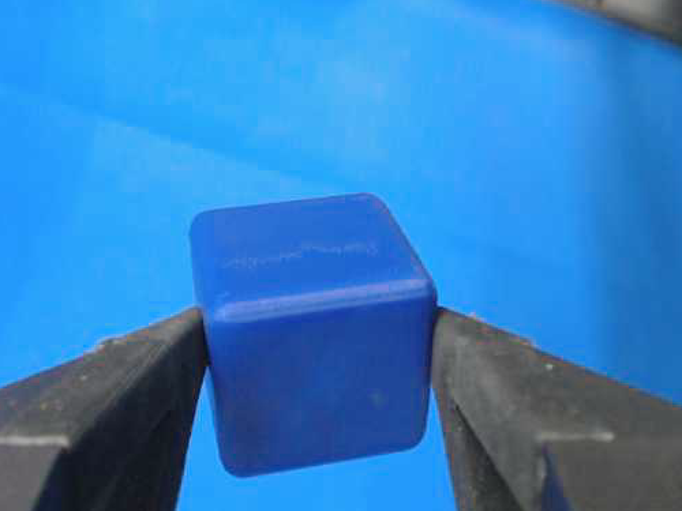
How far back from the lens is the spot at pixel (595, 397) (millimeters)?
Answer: 101 millimeters
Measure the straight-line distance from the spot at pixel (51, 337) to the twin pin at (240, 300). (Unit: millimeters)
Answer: not in this picture
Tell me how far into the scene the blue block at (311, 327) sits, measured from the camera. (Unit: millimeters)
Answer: 137 millimeters
